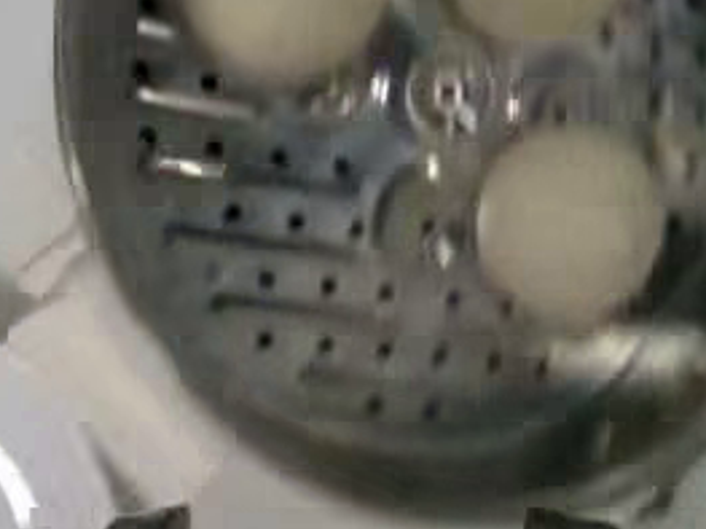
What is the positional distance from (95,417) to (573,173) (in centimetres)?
19.5

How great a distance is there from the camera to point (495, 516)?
0.301m

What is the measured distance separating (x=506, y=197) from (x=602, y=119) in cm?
6.3

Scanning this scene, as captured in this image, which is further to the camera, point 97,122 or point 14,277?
point 14,277

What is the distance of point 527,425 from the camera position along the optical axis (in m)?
0.373

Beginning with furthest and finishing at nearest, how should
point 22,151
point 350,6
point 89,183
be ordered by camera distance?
1. point 22,151
2. point 350,6
3. point 89,183

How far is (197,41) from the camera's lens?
0.314 m

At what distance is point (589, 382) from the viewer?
0.383m

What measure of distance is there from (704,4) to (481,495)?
0.225 m

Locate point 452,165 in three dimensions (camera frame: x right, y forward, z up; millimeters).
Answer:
(39, 361, 39)

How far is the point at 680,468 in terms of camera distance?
325 millimetres

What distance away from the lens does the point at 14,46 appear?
441 mm

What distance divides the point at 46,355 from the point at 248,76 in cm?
11.9

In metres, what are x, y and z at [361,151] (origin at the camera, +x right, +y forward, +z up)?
(0.003, 0.349, 0.043)

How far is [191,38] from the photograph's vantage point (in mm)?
316

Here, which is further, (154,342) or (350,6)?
(350,6)

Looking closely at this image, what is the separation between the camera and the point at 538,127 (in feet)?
1.201

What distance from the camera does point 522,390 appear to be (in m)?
0.382

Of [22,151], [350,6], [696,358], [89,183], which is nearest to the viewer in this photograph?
[89,183]

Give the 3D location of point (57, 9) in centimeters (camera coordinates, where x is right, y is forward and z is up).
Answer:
(-8.1, 24.5, 6.9)

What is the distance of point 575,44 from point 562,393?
0.144 metres

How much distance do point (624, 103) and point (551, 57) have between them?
38mm

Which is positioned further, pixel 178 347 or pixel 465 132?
pixel 465 132
